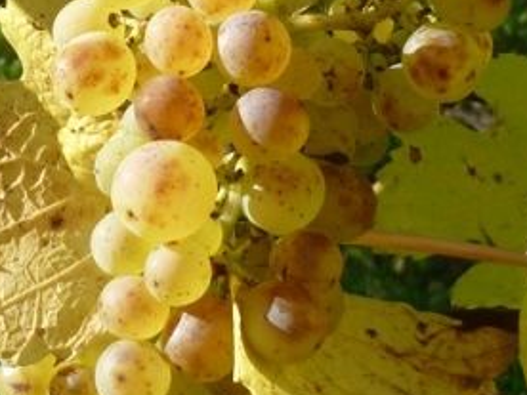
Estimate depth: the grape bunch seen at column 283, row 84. 13.2 in
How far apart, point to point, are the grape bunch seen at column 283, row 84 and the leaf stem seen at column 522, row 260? 1.9 in
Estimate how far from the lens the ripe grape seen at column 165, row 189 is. 12.6 in
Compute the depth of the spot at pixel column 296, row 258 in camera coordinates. 13.2 in
